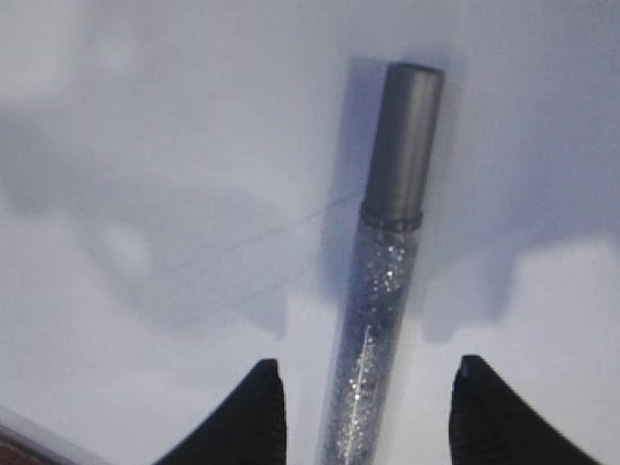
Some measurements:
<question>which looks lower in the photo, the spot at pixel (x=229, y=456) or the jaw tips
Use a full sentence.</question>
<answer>The spot at pixel (x=229, y=456) is lower in the photo.</answer>
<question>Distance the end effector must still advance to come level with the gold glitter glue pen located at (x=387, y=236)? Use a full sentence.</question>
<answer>Depth-wise, along the approach, the gold glitter glue pen located at (x=387, y=236) lies in front of the fingers by 0.014 meters.</answer>
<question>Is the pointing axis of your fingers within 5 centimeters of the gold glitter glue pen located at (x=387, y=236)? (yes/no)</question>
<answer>yes</answer>
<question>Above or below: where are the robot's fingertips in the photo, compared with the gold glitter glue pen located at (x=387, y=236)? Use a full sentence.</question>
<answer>In the photo, the robot's fingertips are below the gold glitter glue pen located at (x=387, y=236).</answer>
